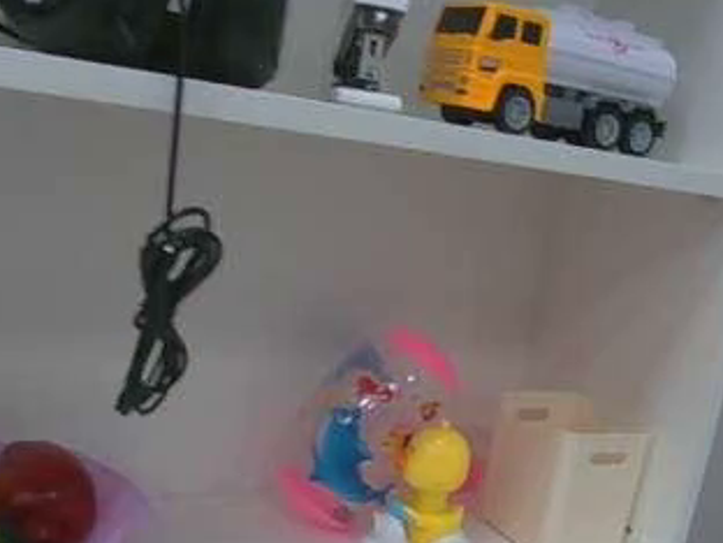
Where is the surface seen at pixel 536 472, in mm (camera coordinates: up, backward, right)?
(-174, -764, 151)

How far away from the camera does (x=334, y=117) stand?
1.733 ft

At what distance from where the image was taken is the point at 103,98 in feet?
1.54

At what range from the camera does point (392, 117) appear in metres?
0.54

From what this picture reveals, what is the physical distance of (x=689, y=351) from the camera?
2.473 ft

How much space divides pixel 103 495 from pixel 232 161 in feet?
0.92

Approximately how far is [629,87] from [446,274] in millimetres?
252

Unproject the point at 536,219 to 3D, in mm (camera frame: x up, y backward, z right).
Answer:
(50, -902, 173)

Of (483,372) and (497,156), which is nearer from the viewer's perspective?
(497,156)

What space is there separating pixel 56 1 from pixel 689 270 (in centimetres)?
52.8

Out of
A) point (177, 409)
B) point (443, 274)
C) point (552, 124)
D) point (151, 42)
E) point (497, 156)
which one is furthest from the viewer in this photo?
point (443, 274)

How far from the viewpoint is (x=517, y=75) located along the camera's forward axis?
0.65m

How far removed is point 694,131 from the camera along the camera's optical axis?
0.76 m

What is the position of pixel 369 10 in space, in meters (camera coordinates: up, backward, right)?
(0.159, -0.584, 0.006)

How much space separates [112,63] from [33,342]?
29.5 cm

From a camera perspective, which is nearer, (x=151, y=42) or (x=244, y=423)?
(x=151, y=42)

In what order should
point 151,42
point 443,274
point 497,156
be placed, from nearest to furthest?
point 151,42
point 497,156
point 443,274

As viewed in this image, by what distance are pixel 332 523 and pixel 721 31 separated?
50.8 centimetres

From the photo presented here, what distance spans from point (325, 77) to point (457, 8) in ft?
0.49

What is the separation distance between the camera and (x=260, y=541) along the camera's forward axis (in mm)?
719

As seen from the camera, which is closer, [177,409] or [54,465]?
[54,465]

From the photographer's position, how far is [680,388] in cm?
76.1

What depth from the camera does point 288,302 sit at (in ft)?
2.62
